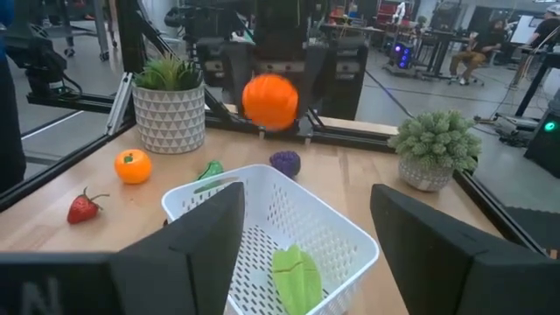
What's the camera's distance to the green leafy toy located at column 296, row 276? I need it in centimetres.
Roughly 28.6 centimetres
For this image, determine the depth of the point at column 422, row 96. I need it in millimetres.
Roughly 4314 millimetres
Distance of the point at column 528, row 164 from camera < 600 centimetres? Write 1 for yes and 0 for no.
1
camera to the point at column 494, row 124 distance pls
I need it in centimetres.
Roughly 363.6 centimetres
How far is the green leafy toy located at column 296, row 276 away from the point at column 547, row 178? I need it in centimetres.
Roughly 348.8 centimetres
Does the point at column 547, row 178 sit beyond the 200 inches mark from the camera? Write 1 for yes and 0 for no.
0
